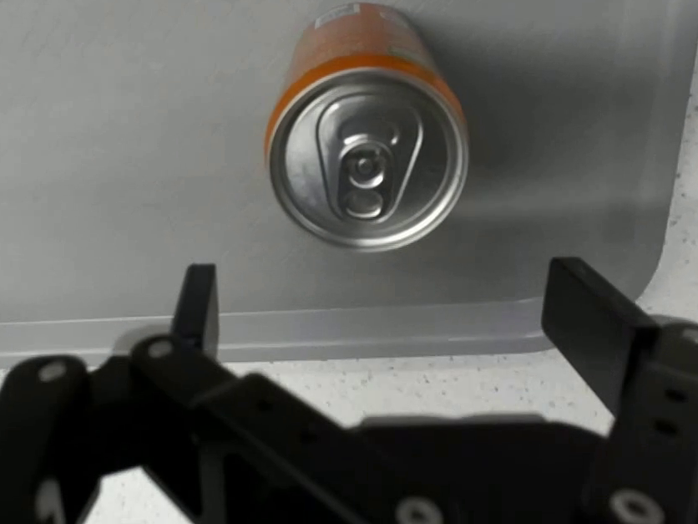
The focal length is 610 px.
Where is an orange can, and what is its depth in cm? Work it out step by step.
Pixel: (366, 136)
Endpoints: (280, 95), (467, 163)
Size in pixels = sqrt((467 - 280)**2 + (163 - 95)**2) = 199 px
Real size ~ 5.3 cm
Distance = focal length * real size / size in pixels = 610 * 5.3 / 199 = 16.2 cm
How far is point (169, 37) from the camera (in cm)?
25.9
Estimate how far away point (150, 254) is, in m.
0.310
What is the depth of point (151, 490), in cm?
39.9
